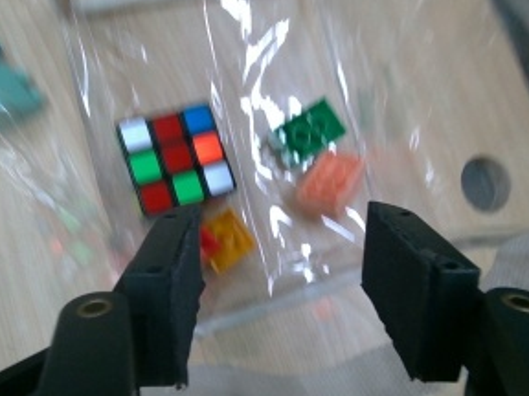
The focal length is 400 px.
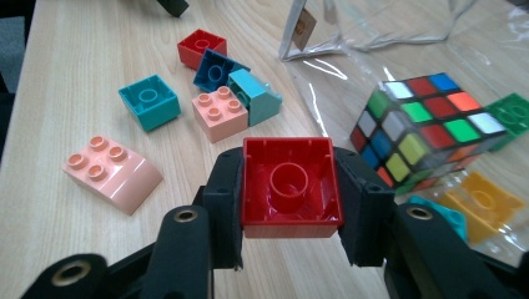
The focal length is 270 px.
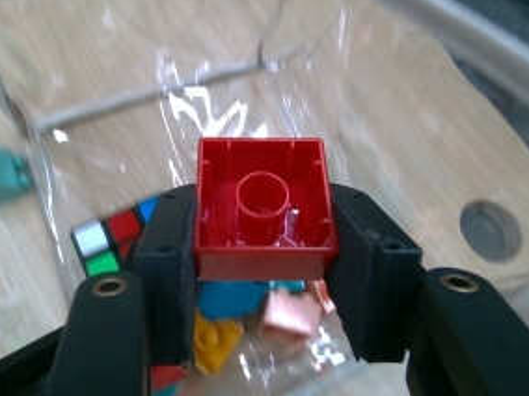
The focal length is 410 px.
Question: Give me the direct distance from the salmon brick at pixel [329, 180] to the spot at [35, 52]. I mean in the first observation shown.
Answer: 22.4cm.

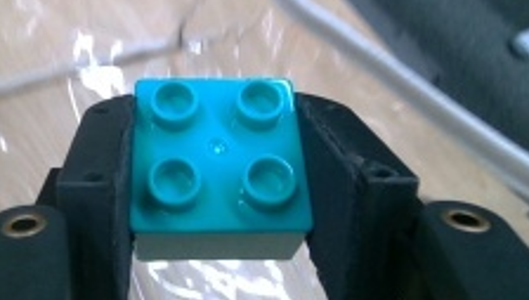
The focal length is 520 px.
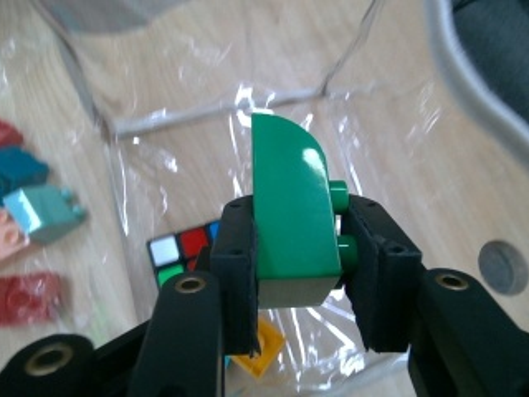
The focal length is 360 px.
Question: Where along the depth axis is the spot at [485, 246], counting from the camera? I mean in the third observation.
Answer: 32.2cm.

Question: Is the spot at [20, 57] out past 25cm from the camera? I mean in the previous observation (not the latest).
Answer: Yep.

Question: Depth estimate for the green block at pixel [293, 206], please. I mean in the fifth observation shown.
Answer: 9.3cm.

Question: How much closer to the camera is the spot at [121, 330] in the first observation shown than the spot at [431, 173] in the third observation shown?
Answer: 27.8cm.

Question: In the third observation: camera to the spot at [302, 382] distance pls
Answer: 25.6cm.

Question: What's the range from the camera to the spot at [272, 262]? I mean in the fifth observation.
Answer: 8.5cm.

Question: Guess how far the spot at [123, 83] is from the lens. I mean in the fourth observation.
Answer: 35.7cm.

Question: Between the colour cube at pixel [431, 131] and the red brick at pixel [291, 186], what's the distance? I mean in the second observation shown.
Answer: 9.6cm.

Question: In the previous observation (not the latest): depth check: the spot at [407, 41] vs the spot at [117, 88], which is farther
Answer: The spot at [407, 41].

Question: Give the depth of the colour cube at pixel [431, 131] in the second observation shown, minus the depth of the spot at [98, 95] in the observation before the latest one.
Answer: -19.7cm.

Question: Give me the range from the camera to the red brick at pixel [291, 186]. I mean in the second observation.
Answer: 10.4cm.

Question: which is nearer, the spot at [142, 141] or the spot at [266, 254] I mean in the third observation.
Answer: The spot at [266, 254].

